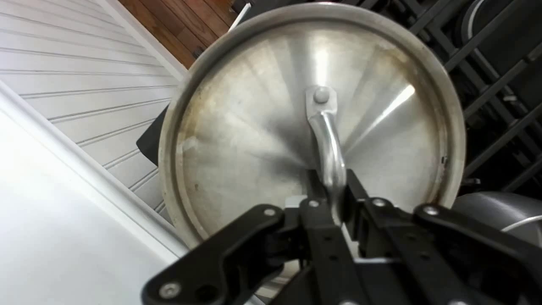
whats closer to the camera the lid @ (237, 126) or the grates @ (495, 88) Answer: the lid
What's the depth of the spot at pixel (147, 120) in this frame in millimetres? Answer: 648 millimeters
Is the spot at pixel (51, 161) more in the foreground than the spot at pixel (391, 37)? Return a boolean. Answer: false
